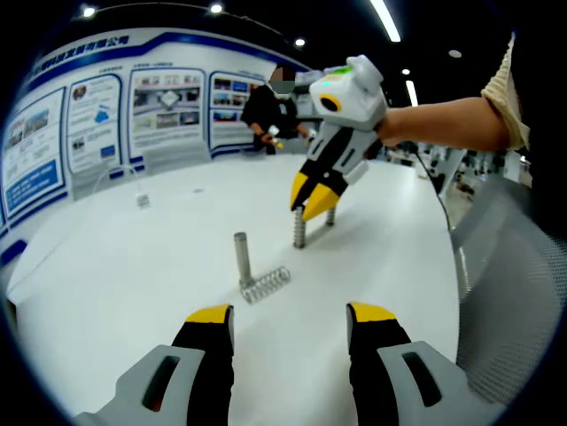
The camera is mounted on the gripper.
**Question:** Estimate depth: the spot at [384, 235]. Round it.
**Answer:** 11 inches.

**Question:** Depth reading at the spot at [180, 117]? Round it.
**Answer:** 66 inches.

**Question:** How far back from the lens is the spot at [250, 83]? Round it.
**Answer:** 85 inches.

**Question:** What's the depth of the spot at [307, 161] in this frame? Round it.
**Answer:** 9 inches.

**Question:** What's the straight distance from the spot at [250, 83] over to the spot at [180, 117]? Round it.
**Answer:** 45 inches.

**Question:** So how far away from us is the spot at [323, 192] in this picture? Round it.
**Answer:** 8 inches.

**Question:** Range to the spot at [266, 297]? Round it.
**Answer:** 7 inches.

**Question:** Could you work out the distance between the spot at [266, 297] and the spot at [323, 192]? Round it.
**Answer:** 5 inches.

